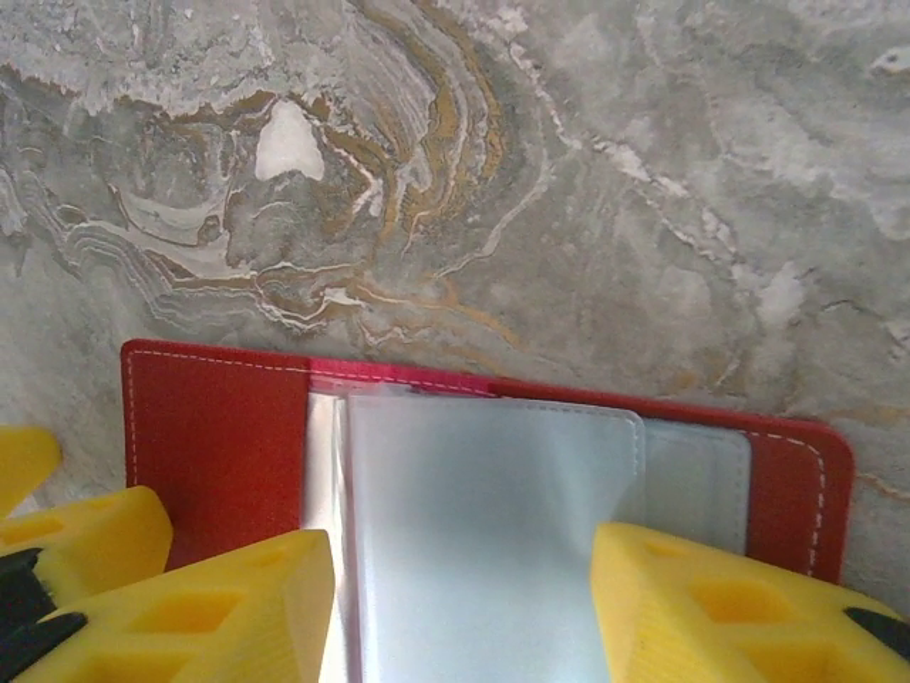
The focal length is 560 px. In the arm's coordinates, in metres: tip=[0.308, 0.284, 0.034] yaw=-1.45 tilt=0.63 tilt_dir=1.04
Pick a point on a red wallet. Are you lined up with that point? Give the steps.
Red wallet: at (216, 413)
Going straight down, the gripper lands at: (500, 523)
Error right in the image ~ -0.074 m
Error up in the image ~ 0.016 m
Image right, in the arm's axes = (cos(yaw), sin(yaw)) = (cos(-1.45), sin(-1.45)) = (0.121, -0.993)
Image up, in the arm's axes = (-sin(yaw), cos(yaw)) = (0.993, 0.121)
Move = error right * image right + error up * image up = -0.074 * (0.121, -0.993) + 0.016 * (0.993, 0.121) = (0.007, 0.075) m
New position = tip + move = (0.308, 0.284) + (0.007, 0.075) = (0.315, 0.359) m
Length of the move = sqrt(0.007**2 + 0.075**2) = 0.075 m
Lined up (within 0.02 m)? 0.075 >= 0.02, so no
